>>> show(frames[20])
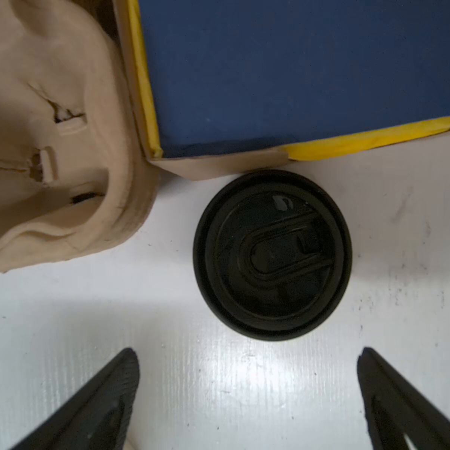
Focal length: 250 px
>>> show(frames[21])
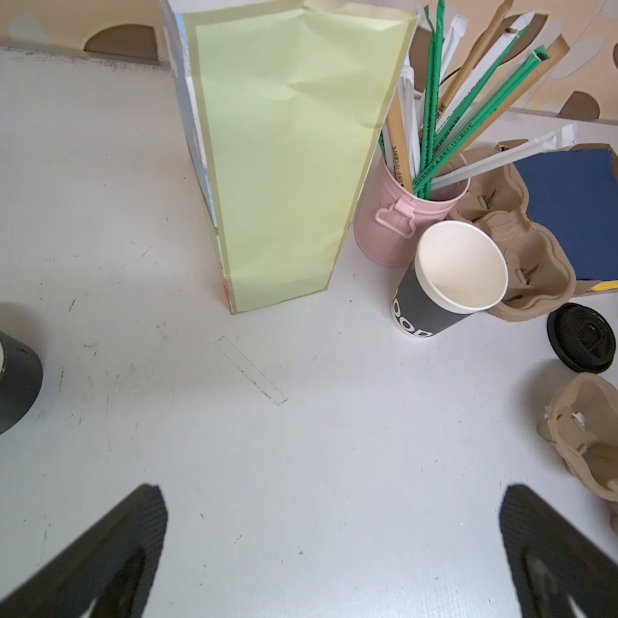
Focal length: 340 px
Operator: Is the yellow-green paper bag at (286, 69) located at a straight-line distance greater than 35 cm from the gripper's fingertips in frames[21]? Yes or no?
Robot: No
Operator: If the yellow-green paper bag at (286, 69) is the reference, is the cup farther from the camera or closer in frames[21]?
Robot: Farther
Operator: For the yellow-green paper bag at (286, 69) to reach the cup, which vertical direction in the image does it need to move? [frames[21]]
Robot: Down
